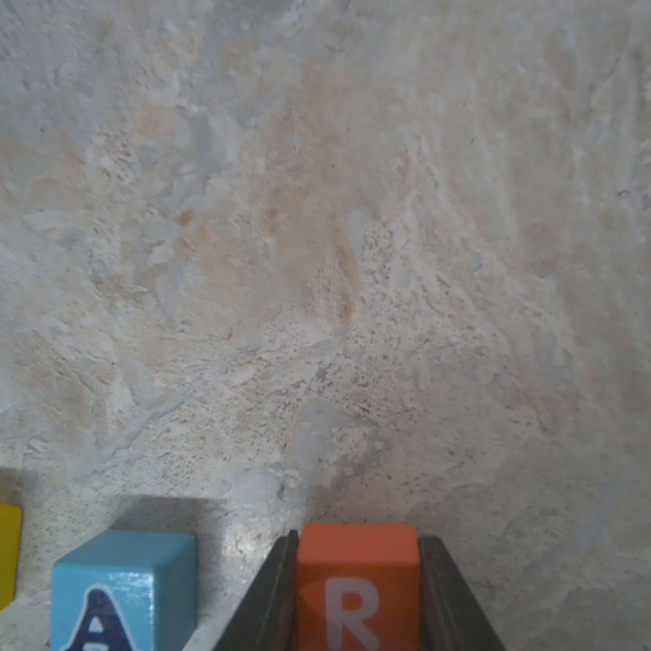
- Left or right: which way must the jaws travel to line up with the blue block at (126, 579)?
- Looks like left.
